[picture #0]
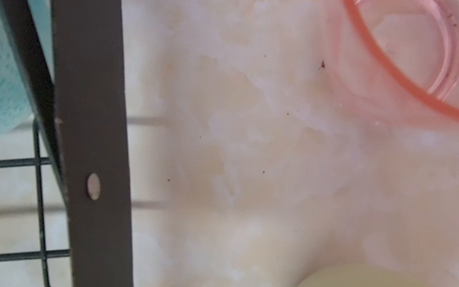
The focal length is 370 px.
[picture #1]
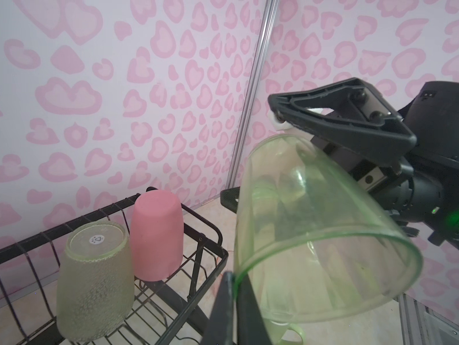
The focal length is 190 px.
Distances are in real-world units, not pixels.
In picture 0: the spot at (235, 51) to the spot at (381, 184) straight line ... 3.5in.
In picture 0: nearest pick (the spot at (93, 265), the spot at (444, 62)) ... The spot at (93, 265).
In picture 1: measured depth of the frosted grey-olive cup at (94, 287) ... 7.7in.
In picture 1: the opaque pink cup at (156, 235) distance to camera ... 10.1in.
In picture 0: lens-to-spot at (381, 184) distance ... 6.5in.
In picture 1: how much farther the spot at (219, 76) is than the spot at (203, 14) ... 4.9in.
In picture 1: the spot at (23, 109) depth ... 13.3in.
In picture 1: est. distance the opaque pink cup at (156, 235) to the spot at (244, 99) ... 27.2in.
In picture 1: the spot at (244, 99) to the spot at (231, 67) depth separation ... 5.0in.
